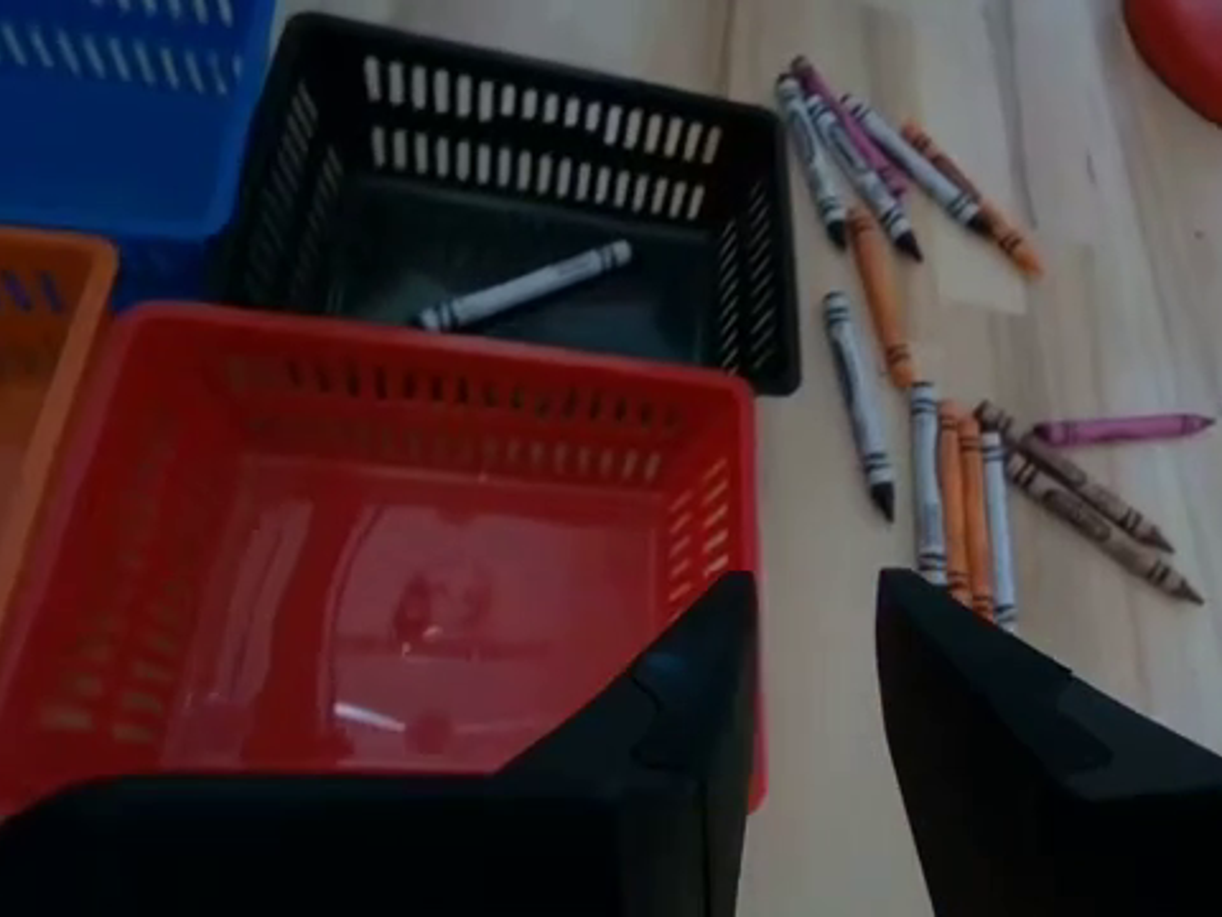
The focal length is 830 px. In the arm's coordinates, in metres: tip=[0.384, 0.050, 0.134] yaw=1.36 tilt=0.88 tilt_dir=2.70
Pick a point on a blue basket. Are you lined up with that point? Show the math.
Blue basket: pixel (85, 98)
Going straight down, the gripper lands at: (636, 759)
Error right in the picture ≈ -0.196 m
Error up in the picture ≈ 0.195 m
Picture right, in the arm's axes = (cos(yaw), sin(yaw)) = (cos(1.36), sin(1.36)) = (0.209, 0.978)
Picture up, in the arm's axes = (-sin(yaw), cos(yaw)) = (-0.978, 0.209)
Move = error right · picture right + error up · picture up = -0.196 · (0.209, 0.978) + 0.195 · (-0.978, 0.209) = (-0.232, -0.151) m
New position = tip + move = (0.384, 0.050) + (-0.232, -0.151) = (0.152, -0.101) m
Distance to move = √((-0.232)² + (-0.151)²) = 0.277 m
Lined up (within 0.02 m)? 0.277 ≥ 0.02, so no
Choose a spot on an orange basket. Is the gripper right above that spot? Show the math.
Orange basket: pixel (11, 284)
Going straight down, the gripper lands at: (636, 759)
Error right in the picture ≈ -0.165 m
Error up in the picture ≈ 0.094 m
Picture right, in the arm's axes = (cos(yaw), sin(yaw)) = (cos(1.36), sin(1.36)) = (0.209, 0.978)
Picture up, in the arm's axes = (-sin(yaw), cos(yaw)) = (-0.978, 0.209)
Move = error right · picture right + error up · picture up = -0.165 · (0.209, 0.978) + 0.094 · (-0.978, 0.209) = (-0.126, -0.142) m
New position = tip + move = (0.384, 0.050) + (-0.126, -0.142) = (0.258, -0.092) m
Distance to move = √((-0.126)² + (-0.142)²) = 0.190 m
Lined up (within 0.02 m)? 0.190 ≥ 0.02, so no
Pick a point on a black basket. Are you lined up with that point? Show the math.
Black basket: pixel (454, 161)
Going straight down, the gripper lands at: (636, 759)
Error right in the picture ≈ -0.078 m
Error up in the picture ≈ 0.189 m
Picture right, in the arm's axes = (cos(yaw), sin(yaw)) = (cos(1.36), sin(1.36)) = (0.209, 0.978)
Picture up, in the arm's axes = (-sin(yaw), cos(yaw)) = (-0.978, 0.209)
Move = error right · picture right + error up · picture up = -0.078 · (0.209, 0.978) + 0.189 · (-0.978, 0.209) = (-0.201, -0.037) m
New position = tip + move = (0.384, 0.050) + (-0.201, -0.037) = (0.183, 0.013) m
Distance to move = √((-0.201)² + (-0.037)²) = 0.204 m
Lined up (within 0.02 m)? 0.204 ≥ 0.02, so no
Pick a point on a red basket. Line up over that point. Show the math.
Red basket: pixel (390, 523)
Going straight down, the gripper lands at: (636, 759)
Error right in the picture ≈ -0.076 m
Error up in the picture ≈ 0.062 m
Picture right, in the arm's axes = (cos(yaw), sin(yaw)) = (cos(1.36), sin(1.36)) = (0.209, 0.978)
Picture up, in the arm's axes = (-sin(yaw), cos(yaw)) = (-0.978, 0.209)
Move = error right · picture right + error up · picture up = -0.076 · (0.209, 0.978) + 0.062 · (-0.978, 0.209) = (-0.077, -0.061) m
New position = tip + move = (0.384, 0.050) + (-0.077, -0.061) = (0.307, -0.011) m
Distance to move = √((-0.077)² + (-0.061)²) = 0.098 m
Lined up to begin with (within 0.02 m)? 0.098 ≥ 0.02, so no
